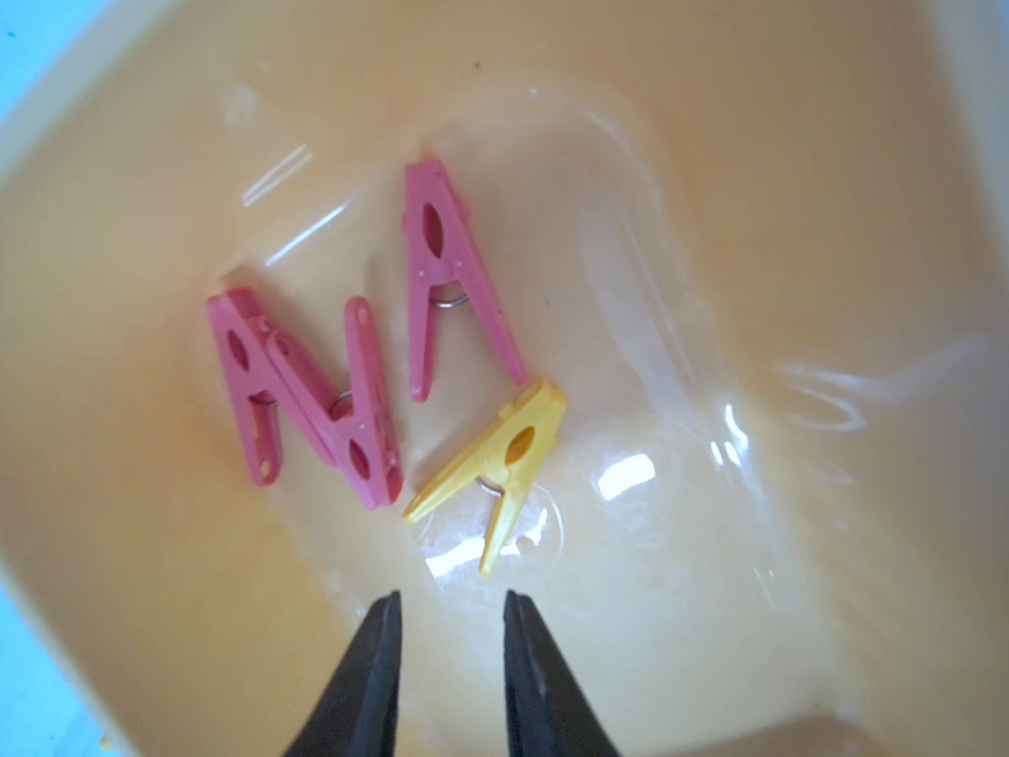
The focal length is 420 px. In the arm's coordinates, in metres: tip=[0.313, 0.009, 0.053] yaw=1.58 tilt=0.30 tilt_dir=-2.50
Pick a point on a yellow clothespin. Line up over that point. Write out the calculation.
Yellow clothespin: at (503, 455)
Spot straight below the gripper: (479, 527)
Gap right in the picture ≈ 0.006 m
Gap up in the picture ≈ 0.025 m
Picture right, in the arm's axes = (cos(yaw), sin(yaw)) = (cos(1.58), sin(1.58)) = (-0.009, 1.000)
Picture up, in the arm's axes = (-sin(yaw), cos(yaw)) = (-1.000, -0.009)
Move = gap right × picture right + gap up × picture up = 0.006 × (-0.009, 1.000) + 0.025 × (-1.000, -0.009) = (-0.025, 0.006) m
New position = tip + move = (0.313, 0.009) + (-0.025, 0.006) = (0.288, 0.015) m
Distance to move = √((-0.025)² + 0.006²) = 0.026 m
Lined up before the move (within 0.02 m)? 0.026 ≥ 0.02, so no
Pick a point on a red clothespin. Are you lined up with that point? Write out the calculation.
Red clothespin: at (444, 258)
Spot straight below the gripper: (479, 527)
Gap right in the picture ≈ -0.009 m
Gap up in the picture ≈ 0.074 m
Picture right, in the arm's axes = (cos(yaw), sin(yaw)) = (cos(1.58), sin(1.58)) = (-0.009, 1.000)
Picture up, in the arm's axes = (-sin(yaw), cos(yaw)) = (-1.000, -0.009)
Move = gap right × picture right + gap up × picture up = -0.009 × (-0.009, 1.000) + 0.074 × (-1.000, -0.009) = (-0.074, -0.010) m
New position = tip + move = (0.313, 0.009) + (-0.074, -0.010) = (0.239, -0.001) m
Distance to move = √((-0.074)² + (-0.010)²) = 0.075 m
Lined up (within 0.02 m)? 0.075 ≥ 0.02, so no
